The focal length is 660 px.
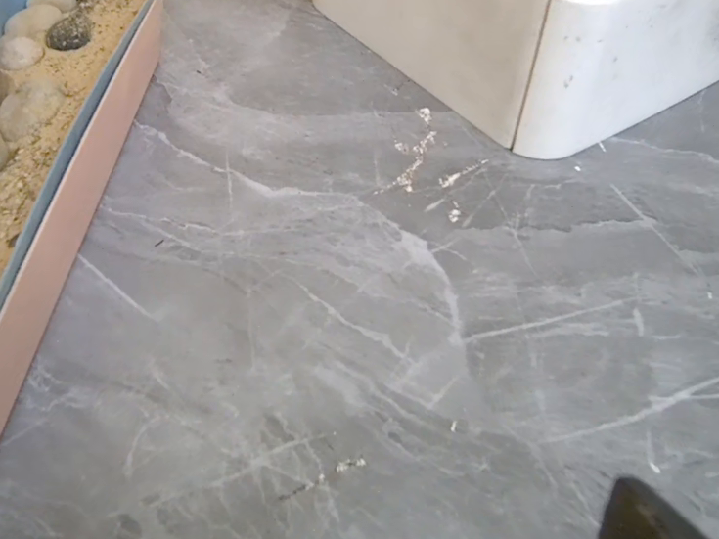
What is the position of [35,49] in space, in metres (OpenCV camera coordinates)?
(-0.157, -0.099, 0.287)

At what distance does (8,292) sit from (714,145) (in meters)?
0.316

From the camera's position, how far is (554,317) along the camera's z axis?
260 millimetres

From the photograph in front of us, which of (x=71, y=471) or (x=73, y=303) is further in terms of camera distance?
(x=73, y=303)

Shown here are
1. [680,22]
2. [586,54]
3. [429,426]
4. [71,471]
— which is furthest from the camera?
[680,22]

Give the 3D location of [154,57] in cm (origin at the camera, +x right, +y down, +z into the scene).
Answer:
(-11.1, -10.7, 32.9)

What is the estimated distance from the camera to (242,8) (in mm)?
393

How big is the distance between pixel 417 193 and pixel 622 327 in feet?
0.302

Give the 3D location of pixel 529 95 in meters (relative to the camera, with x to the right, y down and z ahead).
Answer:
(0.074, -0.074, 0.296)

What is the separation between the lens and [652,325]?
0.262 m

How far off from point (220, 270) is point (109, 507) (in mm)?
90

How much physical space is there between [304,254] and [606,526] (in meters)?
0.176

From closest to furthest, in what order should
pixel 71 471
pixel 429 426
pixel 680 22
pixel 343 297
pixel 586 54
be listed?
pixel 71 471
pixel 429 426
pixel 343 297
pixel 586 54
pixel 680 22

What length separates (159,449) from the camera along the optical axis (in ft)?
0.694

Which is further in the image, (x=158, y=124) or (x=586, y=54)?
(x=158, y=124)

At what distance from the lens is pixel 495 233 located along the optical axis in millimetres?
285

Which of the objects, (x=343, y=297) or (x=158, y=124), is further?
(x=158, y=124)

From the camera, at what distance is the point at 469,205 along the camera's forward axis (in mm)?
294

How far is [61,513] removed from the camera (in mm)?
197

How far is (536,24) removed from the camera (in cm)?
27.5

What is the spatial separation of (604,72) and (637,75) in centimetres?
2.9

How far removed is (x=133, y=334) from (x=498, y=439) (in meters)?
0.127

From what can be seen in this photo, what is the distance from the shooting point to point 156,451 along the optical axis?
212mm
